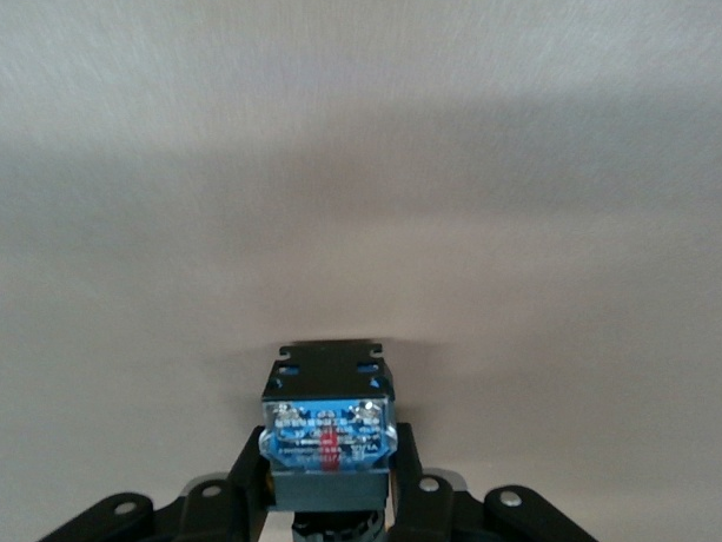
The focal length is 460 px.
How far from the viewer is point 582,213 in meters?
0.134

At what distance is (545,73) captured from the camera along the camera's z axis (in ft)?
0.395

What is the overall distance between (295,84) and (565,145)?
0.076 m

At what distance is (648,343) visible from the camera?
0.492 ft

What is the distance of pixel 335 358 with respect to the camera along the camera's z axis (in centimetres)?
14.0

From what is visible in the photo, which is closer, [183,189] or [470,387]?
[183,189]

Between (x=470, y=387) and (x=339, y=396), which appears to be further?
(x=470, y=387)

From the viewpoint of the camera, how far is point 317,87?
0.120m

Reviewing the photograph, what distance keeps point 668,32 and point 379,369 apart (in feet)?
0.388

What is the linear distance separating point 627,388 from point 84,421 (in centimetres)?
18.7

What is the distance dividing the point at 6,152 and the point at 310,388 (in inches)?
4.13

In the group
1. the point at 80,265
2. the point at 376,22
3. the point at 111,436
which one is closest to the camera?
the point at 376,22

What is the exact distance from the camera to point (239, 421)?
15.6 cm

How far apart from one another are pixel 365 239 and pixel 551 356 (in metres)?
0.074

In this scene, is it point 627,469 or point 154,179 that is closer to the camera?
point 154,179

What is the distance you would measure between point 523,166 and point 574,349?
0.064 metres

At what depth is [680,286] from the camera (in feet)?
0.470

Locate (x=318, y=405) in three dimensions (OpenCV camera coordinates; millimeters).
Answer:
(-12, 37, 125)

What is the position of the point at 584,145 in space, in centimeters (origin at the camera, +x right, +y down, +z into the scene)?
(6.3, -3.5, 12.7)

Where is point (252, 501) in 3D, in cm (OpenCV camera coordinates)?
(-3.0, 6.4, 12.4)

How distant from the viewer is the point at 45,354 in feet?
0.475

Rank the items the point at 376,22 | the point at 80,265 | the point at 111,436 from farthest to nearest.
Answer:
the point at 111,436 > the point at 80,265 > the point at 376,22

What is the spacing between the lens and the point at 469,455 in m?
0.164
